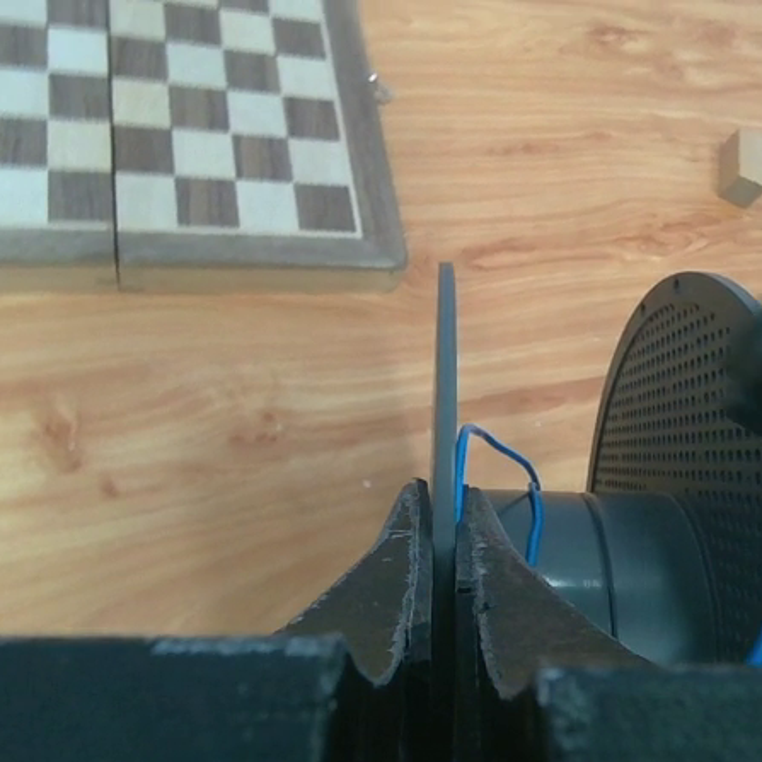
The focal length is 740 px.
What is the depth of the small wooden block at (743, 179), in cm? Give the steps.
Physical size ≈ 5.8 cm
Edge pixels: (742, 207), (746, 128)
Size in the image = sqrt((746 - 742)^2 + (207 - 128)^2) = 79 px
Distance from the camera = focal length * physical size / size in the image = 740 * 5.8 / 79 = 54.3 cm
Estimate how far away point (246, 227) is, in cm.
36.9
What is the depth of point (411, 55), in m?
0.492
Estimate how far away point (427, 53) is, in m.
0.498
